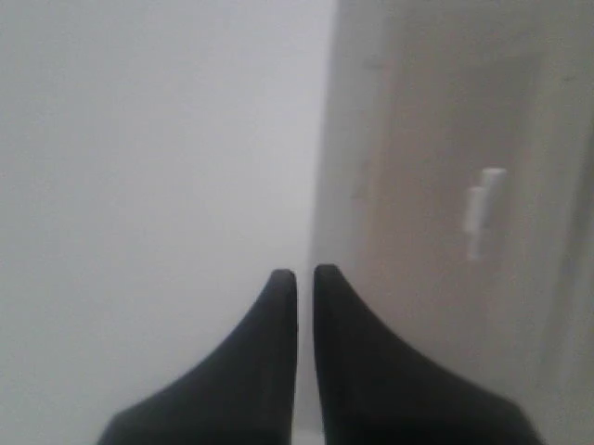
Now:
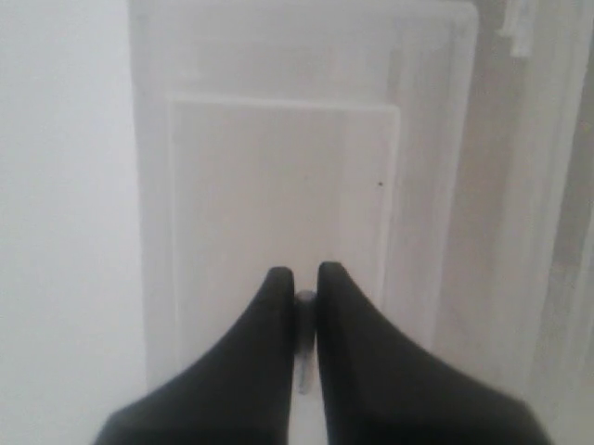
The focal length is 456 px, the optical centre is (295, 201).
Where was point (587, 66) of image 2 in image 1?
out of view
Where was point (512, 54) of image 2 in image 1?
out of view
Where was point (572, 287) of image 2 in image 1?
out of view
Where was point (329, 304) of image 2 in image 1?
on the gripper
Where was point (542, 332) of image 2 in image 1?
out of view
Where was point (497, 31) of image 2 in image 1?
out of view
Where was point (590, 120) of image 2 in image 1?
out of view
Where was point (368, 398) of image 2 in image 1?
on the gripper
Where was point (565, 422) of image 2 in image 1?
out of view
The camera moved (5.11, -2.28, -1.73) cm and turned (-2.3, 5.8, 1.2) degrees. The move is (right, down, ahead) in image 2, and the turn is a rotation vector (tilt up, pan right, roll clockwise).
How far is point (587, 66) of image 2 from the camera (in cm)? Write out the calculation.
Match in image 1: out of view, so can't triangulate
Depth by eye ~ 15.7 cm
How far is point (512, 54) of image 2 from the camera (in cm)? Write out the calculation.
Match in image 1: out of view, so can't triangulate
Depth by eye ~ 16.2 cm
